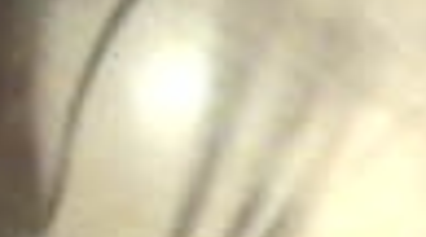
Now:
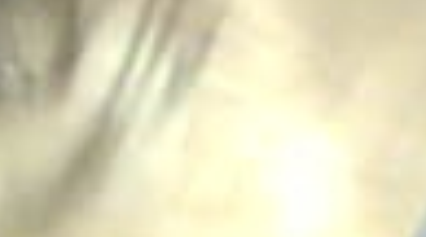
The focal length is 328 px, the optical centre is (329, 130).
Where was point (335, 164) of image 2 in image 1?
out of view
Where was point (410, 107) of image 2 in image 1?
out of view
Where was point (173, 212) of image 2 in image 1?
out of view
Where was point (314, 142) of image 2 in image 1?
out of view
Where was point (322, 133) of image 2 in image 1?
out of view
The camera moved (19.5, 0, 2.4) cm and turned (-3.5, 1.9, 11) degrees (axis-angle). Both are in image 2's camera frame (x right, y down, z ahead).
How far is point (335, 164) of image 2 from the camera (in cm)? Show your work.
Same point in image 1: out of view, so can't triangulate
Depth by eye ≈ 18.6 cm
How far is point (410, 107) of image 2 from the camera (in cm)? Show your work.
Same point in image 1: out of view, so can't triangulate
Depth by eye ≈ 20.3 cm
